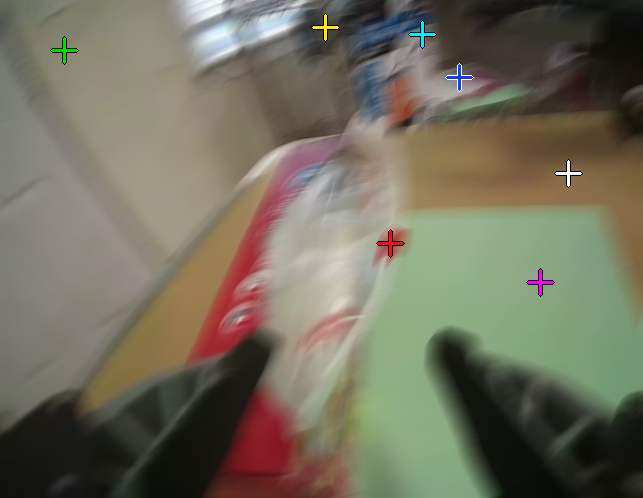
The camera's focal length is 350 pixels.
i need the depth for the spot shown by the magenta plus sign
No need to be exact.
22 centimeters

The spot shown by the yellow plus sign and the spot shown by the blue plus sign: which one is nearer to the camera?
the spot shown by the yellow plus sign

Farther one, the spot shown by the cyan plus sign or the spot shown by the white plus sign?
the spot shown by the cyan plus sign

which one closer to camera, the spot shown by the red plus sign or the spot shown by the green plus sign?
the spot shown by the red plus sign

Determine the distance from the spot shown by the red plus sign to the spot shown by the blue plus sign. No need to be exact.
110 centimeters

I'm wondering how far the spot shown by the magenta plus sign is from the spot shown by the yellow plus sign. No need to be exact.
56 centimeters

